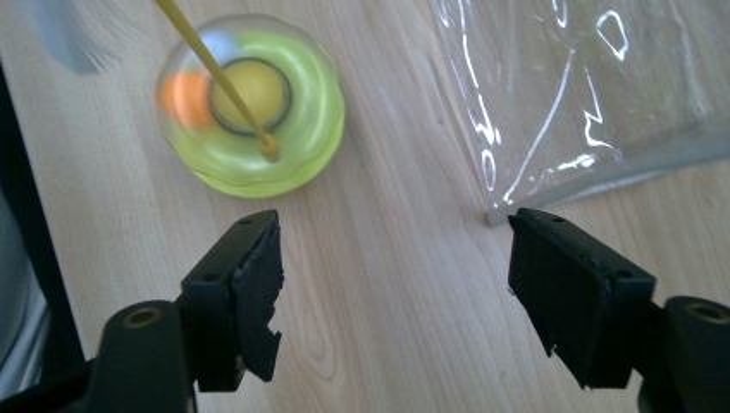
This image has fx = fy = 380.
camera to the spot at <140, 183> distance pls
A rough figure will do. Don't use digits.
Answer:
two hundred eleven millimetres
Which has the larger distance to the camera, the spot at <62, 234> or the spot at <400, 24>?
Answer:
the spot at <400, 24>
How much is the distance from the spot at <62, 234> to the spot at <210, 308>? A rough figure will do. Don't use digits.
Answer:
one hundred ninety-two millimetres
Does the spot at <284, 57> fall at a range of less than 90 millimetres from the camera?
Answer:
no
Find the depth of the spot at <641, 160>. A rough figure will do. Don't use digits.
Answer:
two hundred sixty-eight millimetres
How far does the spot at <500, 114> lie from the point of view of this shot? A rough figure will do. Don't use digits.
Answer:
two hundred fifty-three millimetres
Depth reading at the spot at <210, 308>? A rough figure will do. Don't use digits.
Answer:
sixty-seven millimetres
